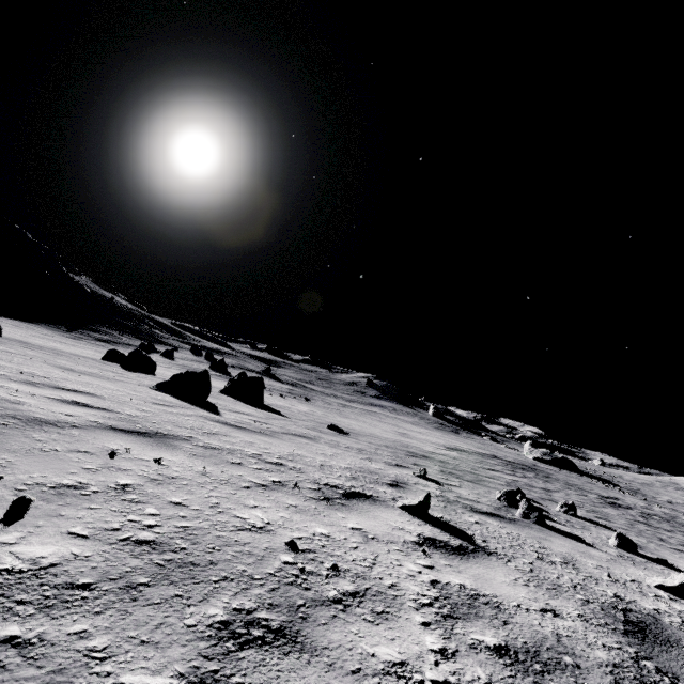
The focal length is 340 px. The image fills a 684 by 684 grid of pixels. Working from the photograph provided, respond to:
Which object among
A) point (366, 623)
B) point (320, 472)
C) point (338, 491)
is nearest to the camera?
point (366, 623)

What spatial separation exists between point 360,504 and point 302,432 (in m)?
5.33

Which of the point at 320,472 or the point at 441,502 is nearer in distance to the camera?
the point at 320,472

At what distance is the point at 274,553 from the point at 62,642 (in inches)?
36.4

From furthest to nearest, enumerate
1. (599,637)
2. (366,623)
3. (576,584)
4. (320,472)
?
(320,472) > (576,584) > (599,637) > (366,623)

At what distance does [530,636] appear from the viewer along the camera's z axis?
1595mm

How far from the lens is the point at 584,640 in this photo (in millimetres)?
1706

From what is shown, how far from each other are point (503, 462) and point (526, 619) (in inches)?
1055

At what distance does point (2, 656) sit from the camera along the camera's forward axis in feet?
2.68

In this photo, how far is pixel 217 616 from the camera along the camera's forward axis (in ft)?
3.77

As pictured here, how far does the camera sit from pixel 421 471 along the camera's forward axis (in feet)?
20.7

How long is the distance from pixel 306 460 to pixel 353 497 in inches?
55.5

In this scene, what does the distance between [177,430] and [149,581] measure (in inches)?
123

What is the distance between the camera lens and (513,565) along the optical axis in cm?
260

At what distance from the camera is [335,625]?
1.27 metres

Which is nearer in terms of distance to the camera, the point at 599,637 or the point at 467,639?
the point at 467,639

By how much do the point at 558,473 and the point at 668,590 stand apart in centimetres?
3306

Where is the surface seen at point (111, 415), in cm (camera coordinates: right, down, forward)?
(-258, 82, 384)

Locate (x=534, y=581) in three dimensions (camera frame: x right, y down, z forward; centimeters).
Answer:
(134, 166, 237)

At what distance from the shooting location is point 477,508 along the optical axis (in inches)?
185

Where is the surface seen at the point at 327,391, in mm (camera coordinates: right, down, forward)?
(-2953, 10172, 70000)

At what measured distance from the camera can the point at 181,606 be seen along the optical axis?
115 centimetres

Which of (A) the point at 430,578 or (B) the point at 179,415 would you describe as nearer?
(A) the point at 430,578
